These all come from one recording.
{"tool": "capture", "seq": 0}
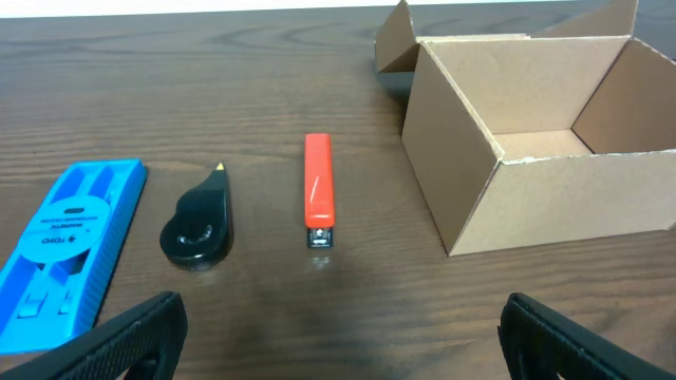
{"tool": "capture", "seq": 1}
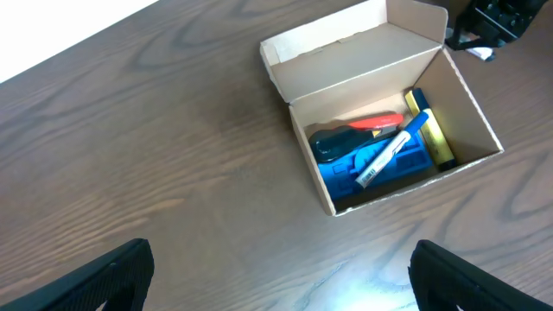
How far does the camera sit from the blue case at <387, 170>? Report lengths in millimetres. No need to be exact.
about 366 millimeters
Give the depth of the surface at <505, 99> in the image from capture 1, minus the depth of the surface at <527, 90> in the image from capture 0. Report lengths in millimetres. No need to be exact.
92 millimeters
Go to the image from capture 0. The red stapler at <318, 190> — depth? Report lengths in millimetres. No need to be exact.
about 237 millimeters
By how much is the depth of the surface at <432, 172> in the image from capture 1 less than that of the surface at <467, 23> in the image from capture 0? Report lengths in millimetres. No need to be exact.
156 millimeters
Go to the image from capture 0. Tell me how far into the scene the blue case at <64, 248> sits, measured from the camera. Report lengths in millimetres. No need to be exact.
about 214 millimeters
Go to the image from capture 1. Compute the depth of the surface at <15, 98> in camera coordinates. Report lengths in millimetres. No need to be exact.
about 485 millimeters
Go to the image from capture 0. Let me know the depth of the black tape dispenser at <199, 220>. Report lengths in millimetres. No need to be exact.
about 240 millimeters
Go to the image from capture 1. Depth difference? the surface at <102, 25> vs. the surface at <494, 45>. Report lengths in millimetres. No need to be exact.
about 155 millimeters
